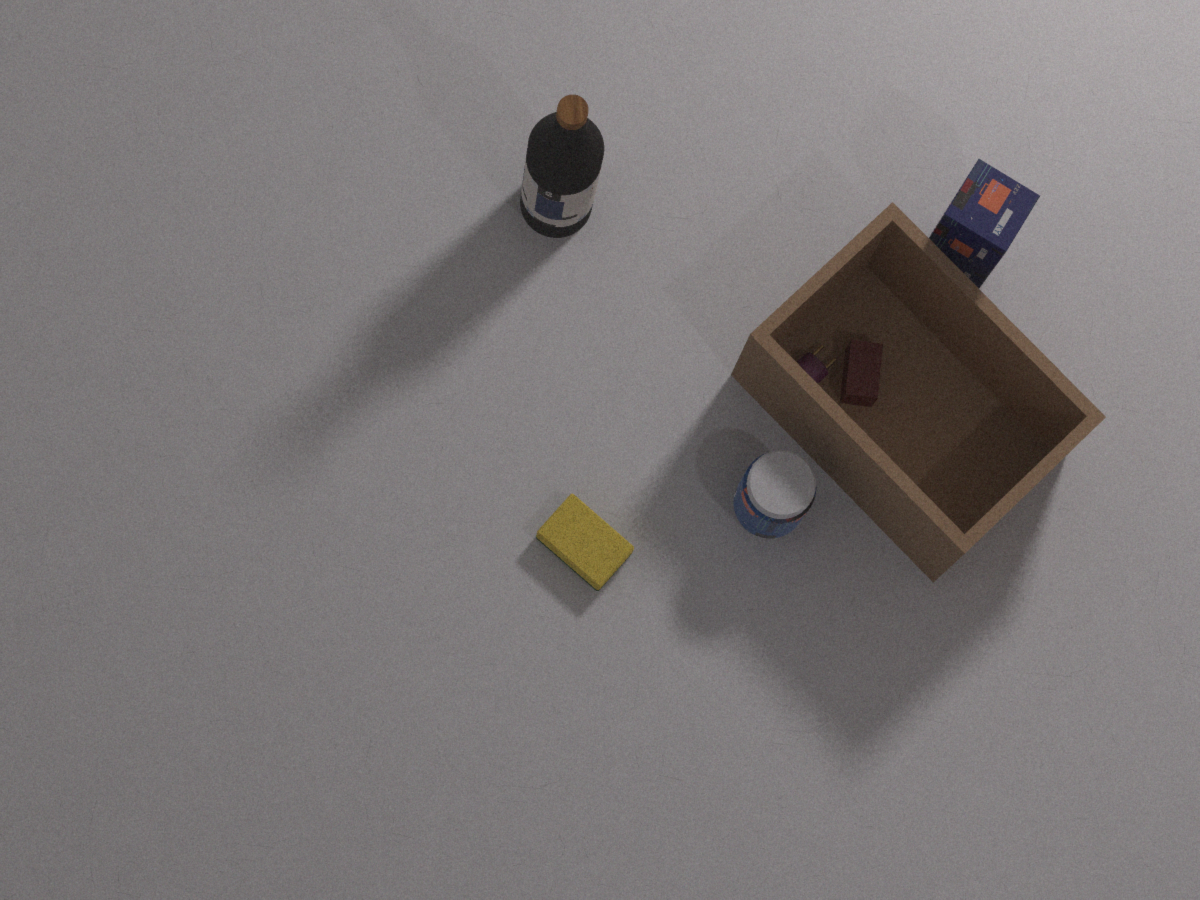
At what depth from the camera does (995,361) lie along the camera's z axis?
2914 mm

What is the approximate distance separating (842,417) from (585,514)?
29.0cm

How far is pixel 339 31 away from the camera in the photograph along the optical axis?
3.033 m

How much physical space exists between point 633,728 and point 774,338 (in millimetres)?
419

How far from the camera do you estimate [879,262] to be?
9.753 feet

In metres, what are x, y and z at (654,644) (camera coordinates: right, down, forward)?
(0.055, 0.198, 2.917)

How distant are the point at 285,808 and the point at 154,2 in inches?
33.90

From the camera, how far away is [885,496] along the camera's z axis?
2857 millimetres

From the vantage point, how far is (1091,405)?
2.825m

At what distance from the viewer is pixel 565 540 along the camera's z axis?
2.904m

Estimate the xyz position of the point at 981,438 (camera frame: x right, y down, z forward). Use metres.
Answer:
(0.397, -0.012, 2.983)

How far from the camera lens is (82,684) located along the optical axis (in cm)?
286.9

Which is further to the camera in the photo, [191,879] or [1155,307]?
[1155,307]

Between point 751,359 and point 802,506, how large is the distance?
0.520 feet

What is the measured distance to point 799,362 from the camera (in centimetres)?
296.5

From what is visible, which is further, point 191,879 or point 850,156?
point 850,156

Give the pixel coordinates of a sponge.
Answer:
(584, 542)

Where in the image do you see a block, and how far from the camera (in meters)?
[861, 373], 2.947 meters
